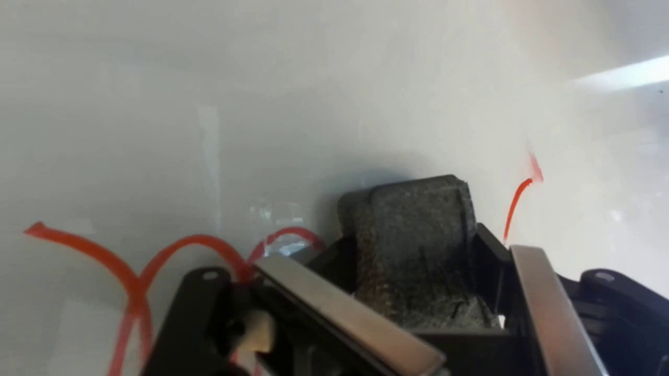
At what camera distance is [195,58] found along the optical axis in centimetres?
14.1

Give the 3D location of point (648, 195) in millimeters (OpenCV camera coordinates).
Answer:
(202, 3, 248)

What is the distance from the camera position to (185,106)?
137 mm

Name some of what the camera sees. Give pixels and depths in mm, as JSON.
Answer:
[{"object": "black eraser", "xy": [418, 225], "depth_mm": 138}, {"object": "short red stroke", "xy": [513, 204], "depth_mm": 197}]

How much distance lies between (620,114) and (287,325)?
0.841ft

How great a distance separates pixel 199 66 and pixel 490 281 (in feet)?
0.419

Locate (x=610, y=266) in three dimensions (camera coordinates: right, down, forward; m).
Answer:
(0.160, 0.045, 0.225)

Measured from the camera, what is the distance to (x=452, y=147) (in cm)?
18.5

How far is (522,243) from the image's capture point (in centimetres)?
19.7

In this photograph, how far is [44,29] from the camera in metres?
0.122

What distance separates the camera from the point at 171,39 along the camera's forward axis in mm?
138

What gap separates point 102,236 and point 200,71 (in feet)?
0.217

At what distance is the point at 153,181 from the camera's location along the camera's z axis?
129mm

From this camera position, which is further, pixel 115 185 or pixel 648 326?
pixel 115 185

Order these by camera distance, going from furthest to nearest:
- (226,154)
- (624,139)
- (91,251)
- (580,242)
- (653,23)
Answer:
(653,23) → (624,139) → (580,242) → (226,154) → (91,251)

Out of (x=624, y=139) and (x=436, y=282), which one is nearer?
(x=436, y=282)

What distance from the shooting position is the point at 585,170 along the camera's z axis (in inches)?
8.82

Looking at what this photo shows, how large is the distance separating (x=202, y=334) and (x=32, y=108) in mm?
91
